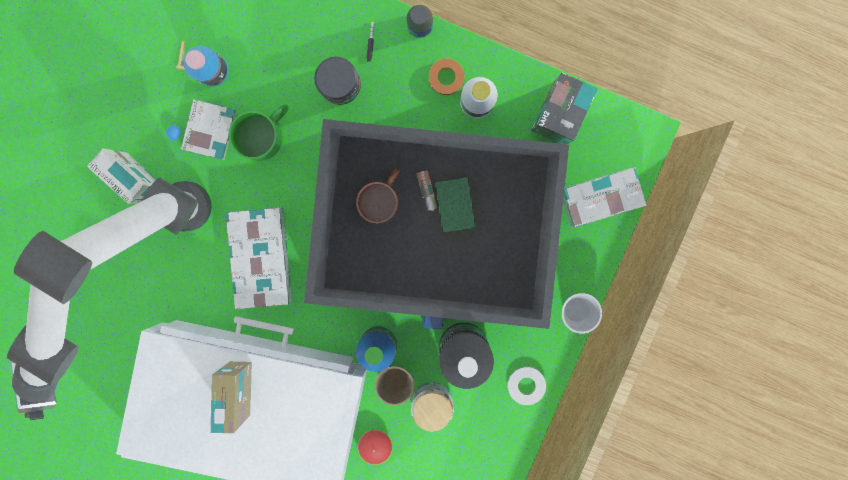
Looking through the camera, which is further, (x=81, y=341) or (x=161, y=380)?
(x=81, y=341)

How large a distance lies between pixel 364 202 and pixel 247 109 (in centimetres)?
26.7

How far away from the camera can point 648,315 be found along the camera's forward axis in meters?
2.16

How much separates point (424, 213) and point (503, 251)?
0.16 m

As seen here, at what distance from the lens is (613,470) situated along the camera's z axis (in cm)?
310.3

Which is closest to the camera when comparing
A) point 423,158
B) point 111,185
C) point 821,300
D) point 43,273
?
point 43,273

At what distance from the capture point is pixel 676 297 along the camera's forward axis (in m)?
3.09

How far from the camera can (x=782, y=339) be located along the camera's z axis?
3093 millimetres

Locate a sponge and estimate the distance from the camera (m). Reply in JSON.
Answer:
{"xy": [455, 204], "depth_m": 2.310}

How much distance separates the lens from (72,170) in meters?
2.35

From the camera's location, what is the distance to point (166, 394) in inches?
86.14

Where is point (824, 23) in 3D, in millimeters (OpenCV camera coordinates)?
(937, -506, 3074)

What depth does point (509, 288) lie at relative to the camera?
7.693 feet

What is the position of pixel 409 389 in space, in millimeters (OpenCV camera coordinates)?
(-25, 261, 2291)

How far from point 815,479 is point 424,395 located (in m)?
1.30

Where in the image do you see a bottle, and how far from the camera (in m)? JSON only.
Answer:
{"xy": [205, 66], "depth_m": 2.196}

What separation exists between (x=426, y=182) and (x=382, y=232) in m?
0.12

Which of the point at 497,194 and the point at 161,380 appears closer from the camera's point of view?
the point at 161,380

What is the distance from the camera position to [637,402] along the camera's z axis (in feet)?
10.17
